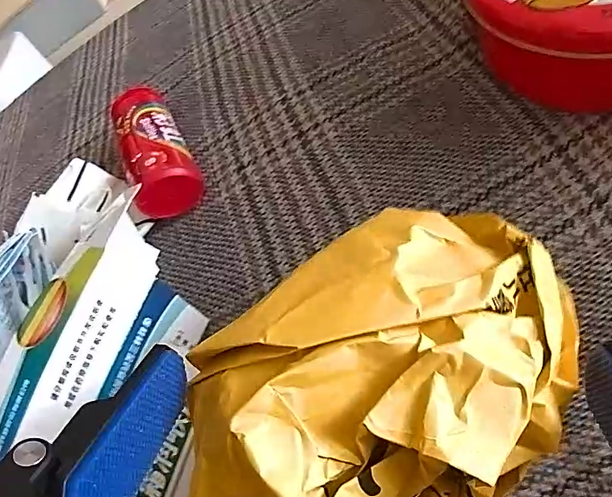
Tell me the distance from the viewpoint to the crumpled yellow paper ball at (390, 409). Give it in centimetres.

9.1 centimeters or so.

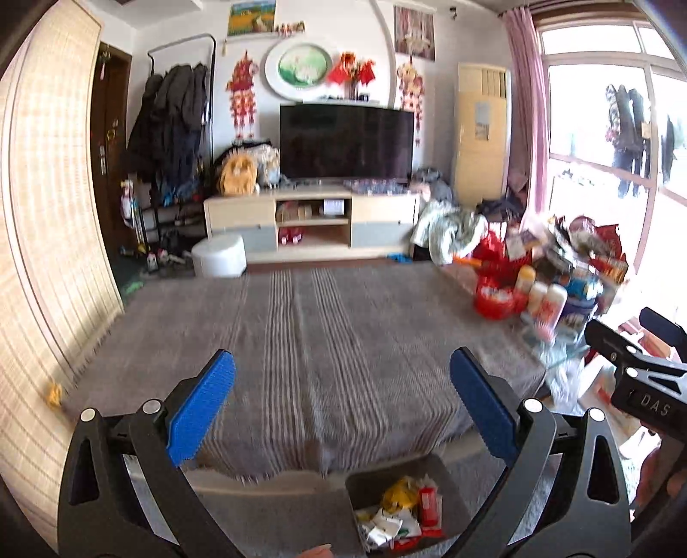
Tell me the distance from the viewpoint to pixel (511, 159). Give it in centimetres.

178.2 centimeters or so.

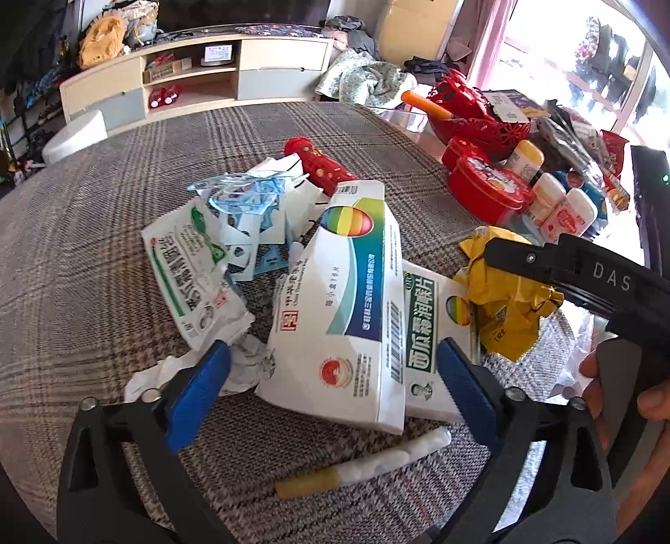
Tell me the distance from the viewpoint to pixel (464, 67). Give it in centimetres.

120.6 centimeters or so.

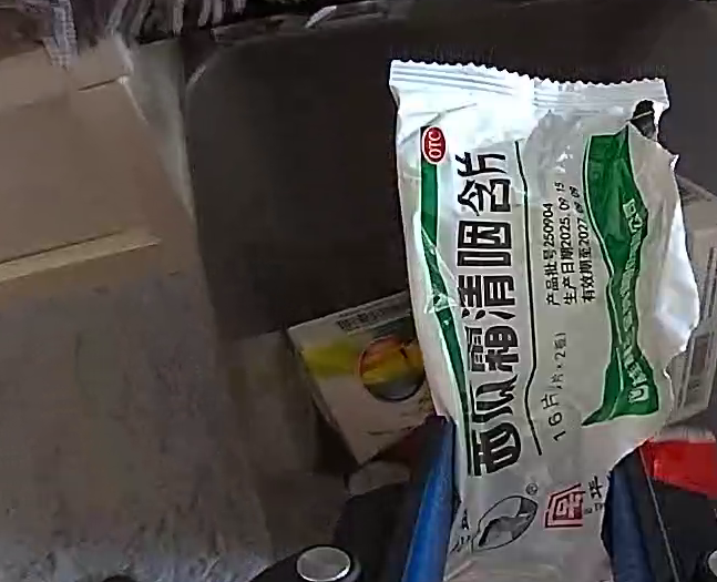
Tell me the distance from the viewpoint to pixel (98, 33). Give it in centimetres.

18.8 centimeters or so.

